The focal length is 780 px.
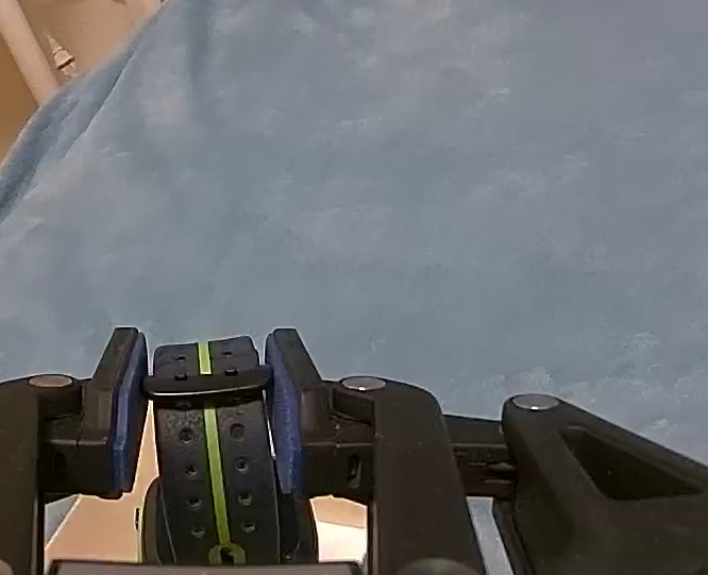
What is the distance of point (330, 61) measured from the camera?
0.553 m

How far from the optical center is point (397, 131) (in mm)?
455

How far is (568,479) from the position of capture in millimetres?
78

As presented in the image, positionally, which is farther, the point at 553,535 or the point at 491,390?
the point at 491,390

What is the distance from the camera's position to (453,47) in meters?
0.519

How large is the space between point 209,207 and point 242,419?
1.073 ft

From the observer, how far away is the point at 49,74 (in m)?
0.919

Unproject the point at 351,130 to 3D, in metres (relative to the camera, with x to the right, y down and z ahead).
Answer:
(-0.001, -0.094, 0.472)

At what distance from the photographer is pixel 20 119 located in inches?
42.31

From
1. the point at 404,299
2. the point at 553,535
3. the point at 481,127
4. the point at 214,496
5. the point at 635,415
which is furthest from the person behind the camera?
the point at 481,127

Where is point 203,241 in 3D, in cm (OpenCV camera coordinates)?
(-8.0, -2.4, 41.7)

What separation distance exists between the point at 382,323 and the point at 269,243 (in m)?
0.090

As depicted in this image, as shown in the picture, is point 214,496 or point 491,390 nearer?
point 214,496

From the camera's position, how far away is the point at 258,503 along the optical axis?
0.406 ft

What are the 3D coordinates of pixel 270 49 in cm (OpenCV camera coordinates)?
(-6.3, -18.5, 60.0)

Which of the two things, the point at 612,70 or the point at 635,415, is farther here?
the point at 612,70

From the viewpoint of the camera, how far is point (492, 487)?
93mm

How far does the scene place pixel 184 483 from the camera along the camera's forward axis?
12.4cm

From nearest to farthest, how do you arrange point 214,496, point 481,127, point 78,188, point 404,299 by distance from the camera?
point 214,496 → point 404,299 → point 481,127 → point 78,188

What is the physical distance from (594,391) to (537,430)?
207 millimetres

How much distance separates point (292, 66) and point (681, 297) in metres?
0.357

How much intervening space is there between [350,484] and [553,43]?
44.9 centimetres
